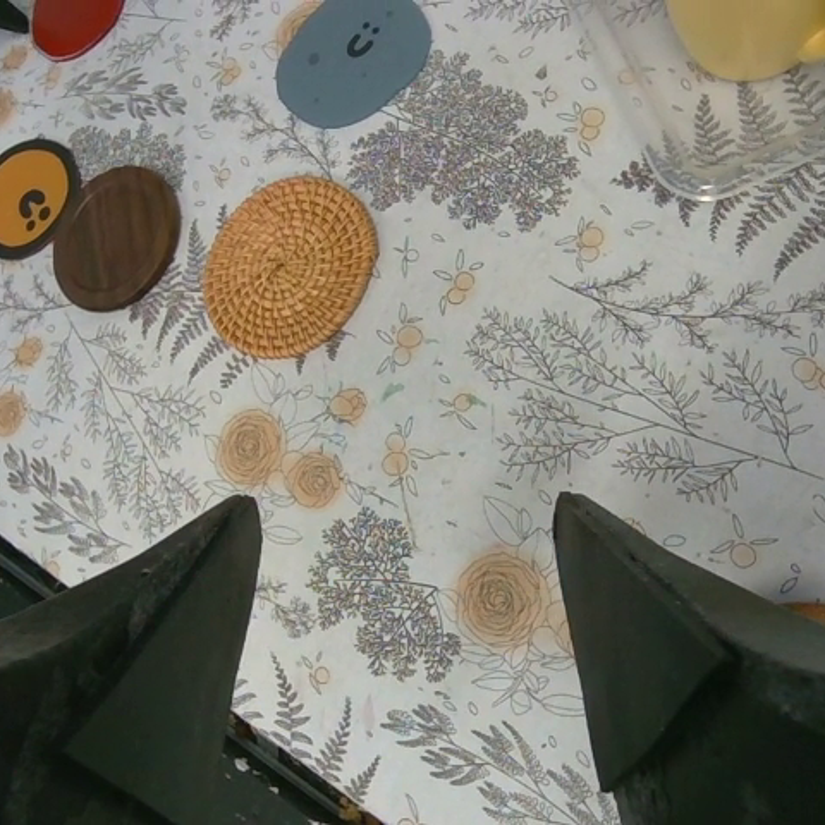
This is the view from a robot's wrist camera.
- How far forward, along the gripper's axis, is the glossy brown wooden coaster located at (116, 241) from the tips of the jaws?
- 27.3 cm.
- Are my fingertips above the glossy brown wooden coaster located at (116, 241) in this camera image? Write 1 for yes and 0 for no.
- 0.
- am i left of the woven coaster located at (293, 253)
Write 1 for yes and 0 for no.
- 0
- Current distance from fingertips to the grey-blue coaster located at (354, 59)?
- 33.1 cm.
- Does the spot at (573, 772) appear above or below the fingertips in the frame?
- Below.
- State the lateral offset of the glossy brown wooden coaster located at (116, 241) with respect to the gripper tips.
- Left 17.0 cm.
